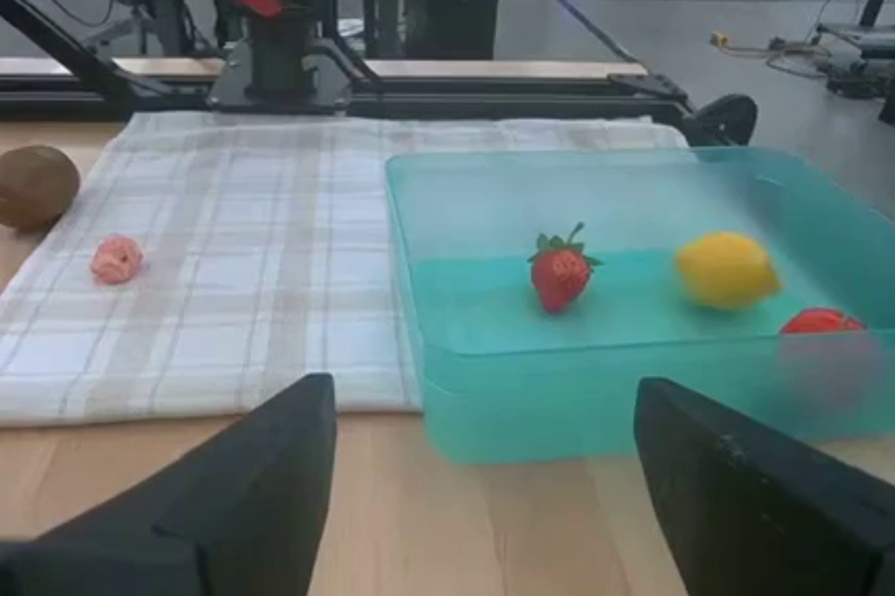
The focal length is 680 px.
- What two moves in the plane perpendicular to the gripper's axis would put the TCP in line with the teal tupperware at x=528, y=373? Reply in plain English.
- Go 3.2 cm to the right and 5.8 cm down.
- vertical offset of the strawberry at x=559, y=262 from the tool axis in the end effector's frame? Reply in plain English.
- For the arm to point straight at the strawberry at x=559, y=262, its up/down shift in the gripper's own frame is 5.2 cm down.
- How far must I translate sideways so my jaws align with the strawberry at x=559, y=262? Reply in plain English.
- About 6.9 cm to the right, I think.
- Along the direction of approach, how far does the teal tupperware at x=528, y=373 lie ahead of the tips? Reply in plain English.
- That'd be 13.8 cm.
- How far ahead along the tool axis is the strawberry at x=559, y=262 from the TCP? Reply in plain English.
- The strawberry at x=559, y=262 is 26.7 cm ahead.
